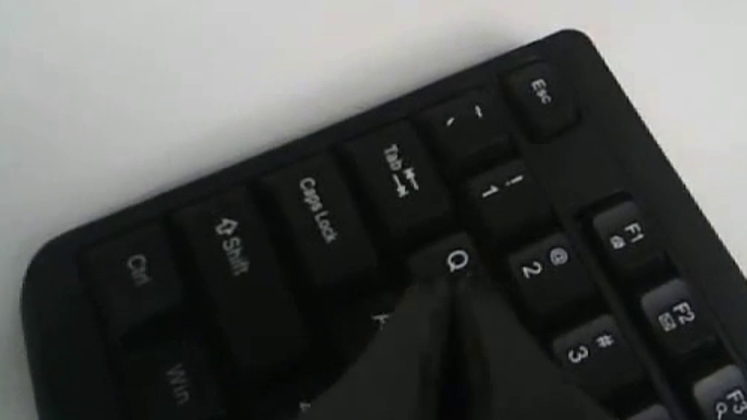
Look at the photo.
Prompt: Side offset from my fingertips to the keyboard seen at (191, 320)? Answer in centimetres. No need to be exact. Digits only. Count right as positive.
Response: -5

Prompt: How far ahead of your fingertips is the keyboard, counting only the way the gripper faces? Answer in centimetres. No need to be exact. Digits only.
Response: 3

